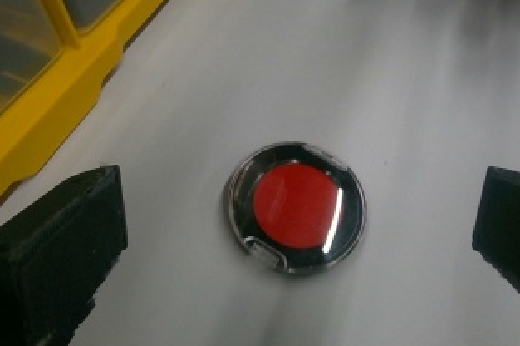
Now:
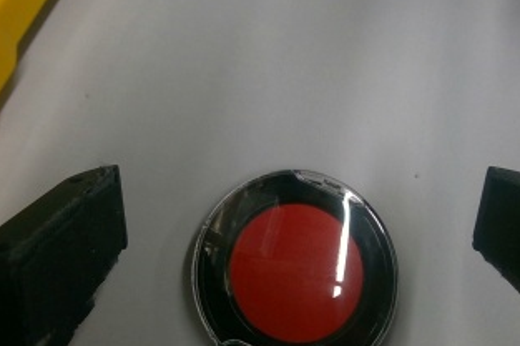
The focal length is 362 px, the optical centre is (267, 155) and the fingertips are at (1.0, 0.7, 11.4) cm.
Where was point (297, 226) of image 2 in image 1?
[300, 177]
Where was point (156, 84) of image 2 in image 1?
[211, 82]
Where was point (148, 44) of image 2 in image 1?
[209, 56]
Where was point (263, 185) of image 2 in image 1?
[279, 149]
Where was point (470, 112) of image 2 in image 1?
[427, 126]
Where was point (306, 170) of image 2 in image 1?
[310, 144]
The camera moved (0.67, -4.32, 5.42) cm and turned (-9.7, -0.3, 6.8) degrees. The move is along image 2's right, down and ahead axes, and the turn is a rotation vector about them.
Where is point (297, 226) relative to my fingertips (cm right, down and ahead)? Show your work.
Match in image 1: (300, 177)
Lens distortion: small
Without the rotation = (300, 177) rotated by (9.7, 0.3, -6.8) degrees = (301, 111)
Parallax in y = 111 - 226 = -115 px
Pixels from centre = 111 - 155 = -44 px
Depth = (focal length * move down - pixels from centre * move ahead) / parallax = (362 * (-4.32) - (-44) * 5.42) / (-115) = (-1563.84 - (-238.48)) / (-115) = -1325.36 / (-115) = 11.5 cm
Right of the camera = (x - centre x) * depth / focal length = (297 - 267) * 11.5 / 362 = 1.0 cm
Down from the camera = (y - centre y) * depth / focal length = (226 - 155) * 11.5 / 362 = 2.3 cm
Offset = (right, down, depth) - fingertips = (1.0, 2.3, 11.5) - (1.0, 0.7, 11.4) = (0.0, 1.6, 0.1) cm
Would the fingertips close on that exact spot? maybe
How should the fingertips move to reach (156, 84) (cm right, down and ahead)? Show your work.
Match in image 1: (211, 82)
Lens distortion: small
Without the rotation = (211, 82) rotated by (9.7, 0.3, -6.8) degrees = (198, 23)
Parallax in y = 23 - 84 = -61 px
Pixels from centre = 23 - 155 = -132 px
Depth = (focal length * move down - pixels from centre * move ahead) / parallax = (362 * (-4.32) - (-132) * 5.42) / (-61) = (-1563.84 - (-715.44)) / (-61) = -848.4 / (-61) = 13.9 cm
Right of the camera = (x - centre x) * depth / focal length = (156 - 267) * 13.9 / 362 = -4.3 cm
Down from the camera = (y - centre y) * depth / focal length = (84 - 155) * 13.9 / 362 = -2.7 cm
Offset = (right, down, depth) - fingertips = (-4.3, -2.7, 13.9) - (1.0, 0.7, 11.4) = (-5.3, -3.4, 2.5) cm
Would the fingertips close on that exact spot? no
